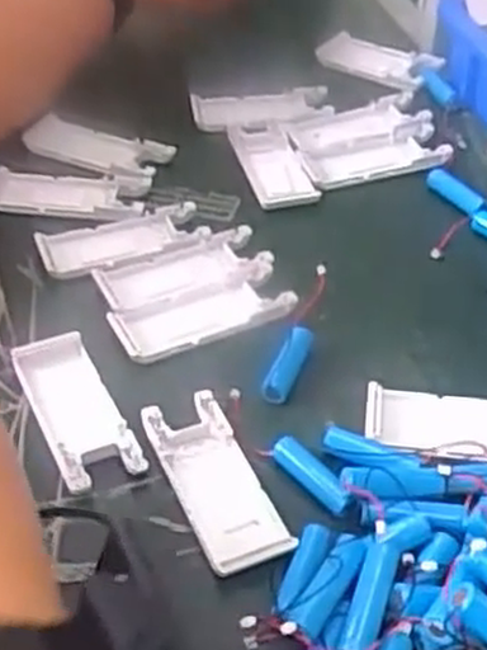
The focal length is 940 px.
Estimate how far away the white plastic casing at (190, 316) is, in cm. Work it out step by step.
Opposite edges: (119, 340), (294, 292)
Real size ≈ 10.6 cm
Size in pixels = √((294 − 119)² + (340 − 292)²) = 181 px
Distance from the camera = focal length × real size / size in pixels = 940 × 10.6 / 181 = 55.0 cm
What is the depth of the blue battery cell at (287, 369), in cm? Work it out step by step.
Opposite edges: (306, 327), (268, 402)
Real size ≈ 4.6 cm
Size in pixels = √((306 − 268)² + (402 − 327)²) = 84 px
Distance from the camera = focal length × real size / size in pixels = 940 × 4.6 / 84 = 51.5 cm
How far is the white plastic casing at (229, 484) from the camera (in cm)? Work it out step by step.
Opposite edges: (152, 404), (241, 571)
Real size ≈ 9.2 cm
Size in pixels = √((241 − 152)² + (571 − 404)²) = 189 px
Distance from the camera = focal length × real size / size in pixels = 940 × 9.2 / 189 = 45.8 cm
